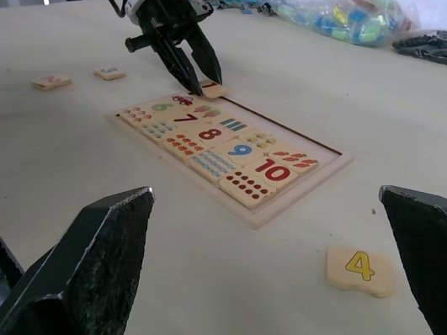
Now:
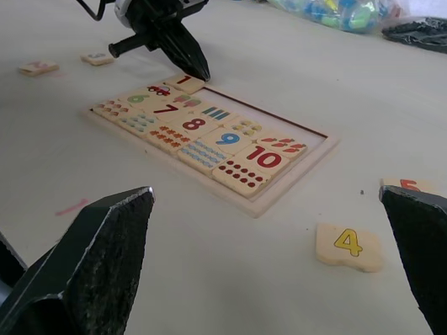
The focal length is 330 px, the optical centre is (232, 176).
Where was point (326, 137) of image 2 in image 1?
[340, 154]
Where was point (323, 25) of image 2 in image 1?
[333, 39]
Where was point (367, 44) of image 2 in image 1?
[377, 57]
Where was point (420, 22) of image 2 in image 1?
[431, 35]
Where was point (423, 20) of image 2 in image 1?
[435, 33]
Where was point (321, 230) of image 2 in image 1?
[332, 250]
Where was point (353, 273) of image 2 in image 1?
[366, 296]
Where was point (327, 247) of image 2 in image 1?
[338, 270]
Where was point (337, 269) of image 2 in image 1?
[350, 292]
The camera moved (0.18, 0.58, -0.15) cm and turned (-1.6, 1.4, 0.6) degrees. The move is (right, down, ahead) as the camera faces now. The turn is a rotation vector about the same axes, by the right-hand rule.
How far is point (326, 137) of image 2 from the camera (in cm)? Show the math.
Match in image 1: (340, 154)
Lens distortion: small
With the camera's turn undone = (340, 154) rotated by (1.6, -1.4, -0.6) degrees = (331, 144)
Shift in y = 144 - 137 = 7 px, too small to triangulate
Depth ≈ 31.6 cm
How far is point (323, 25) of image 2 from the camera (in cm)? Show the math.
Match in image 1: (333, 39)
Lens distortion: small
With the camera's turn undone = (333, 39) rotated by (1.6, -1.4, -0.6) degrees = (324, 28)
Shift in y = 28 - 25 = 3 px, too small to triangulate
Depth ≈ 70.6 cm
